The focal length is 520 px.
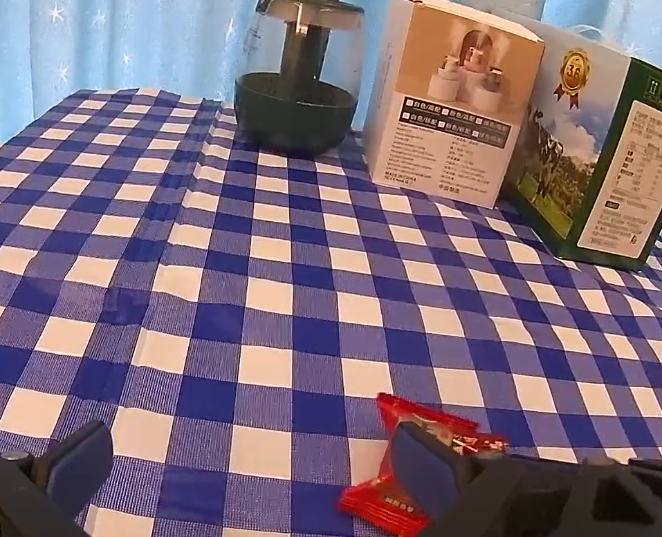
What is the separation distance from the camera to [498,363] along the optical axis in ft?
1.018

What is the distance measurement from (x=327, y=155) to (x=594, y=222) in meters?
0.273

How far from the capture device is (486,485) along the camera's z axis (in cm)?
8.4

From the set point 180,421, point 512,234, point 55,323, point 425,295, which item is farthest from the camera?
point 512,234

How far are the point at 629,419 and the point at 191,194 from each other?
36.2cm

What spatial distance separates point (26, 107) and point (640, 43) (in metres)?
1.069

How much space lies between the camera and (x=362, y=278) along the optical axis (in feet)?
1.143

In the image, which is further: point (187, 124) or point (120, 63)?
point (120, 63)

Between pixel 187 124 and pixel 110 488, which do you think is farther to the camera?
pixel 187 124

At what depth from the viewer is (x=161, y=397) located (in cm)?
23.0

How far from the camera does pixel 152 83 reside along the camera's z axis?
79.8 centimetres

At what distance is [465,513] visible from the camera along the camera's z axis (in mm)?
75

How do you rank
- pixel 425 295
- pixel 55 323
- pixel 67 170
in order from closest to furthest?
pixel 55 323, pixel 425 295, pixel 67 170

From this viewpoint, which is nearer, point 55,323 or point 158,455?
point 158,455

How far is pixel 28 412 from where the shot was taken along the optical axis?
0.653ft

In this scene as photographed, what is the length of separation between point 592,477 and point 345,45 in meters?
0.481

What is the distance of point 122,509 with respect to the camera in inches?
7.00

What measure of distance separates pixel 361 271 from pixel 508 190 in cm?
27.6

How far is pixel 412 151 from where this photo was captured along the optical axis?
1.574 ft

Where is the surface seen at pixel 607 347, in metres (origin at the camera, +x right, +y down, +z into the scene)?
(0.216, 0.056, 0.355)

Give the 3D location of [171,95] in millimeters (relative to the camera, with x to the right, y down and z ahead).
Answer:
(-191, -217, 594)

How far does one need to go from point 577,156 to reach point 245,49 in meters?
0.328

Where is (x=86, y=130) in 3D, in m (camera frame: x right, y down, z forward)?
(-0.242, -0.144, 0.467)
